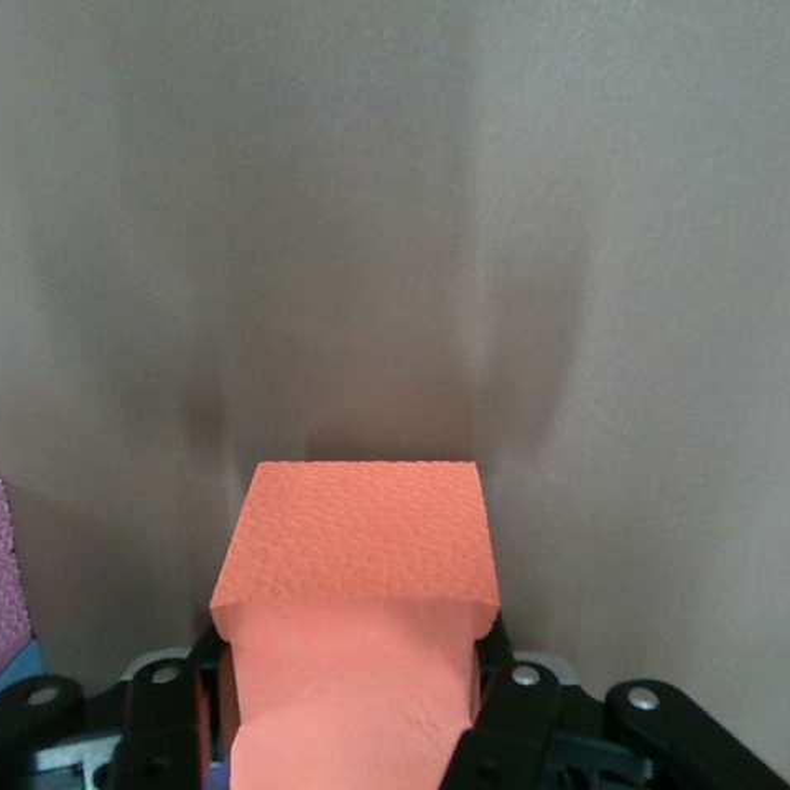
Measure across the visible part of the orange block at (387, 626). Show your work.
Actual span ≈ 5.5 cm
Edges: (218, 626), (489, 626)
Span in pixels = 489 - 218 = 271 px
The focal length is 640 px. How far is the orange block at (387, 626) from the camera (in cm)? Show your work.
Distance = focal length * actual span / span in pixels = 640 * 5.5 / 271 = 13.0 cm
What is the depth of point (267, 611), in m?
0.12
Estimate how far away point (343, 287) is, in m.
0.17
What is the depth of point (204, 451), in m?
0.19
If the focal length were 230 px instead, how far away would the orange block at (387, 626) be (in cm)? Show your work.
Distance = focal length * actual span / span in pixels = 230 * 5.5 / 271 = 4.7 cm
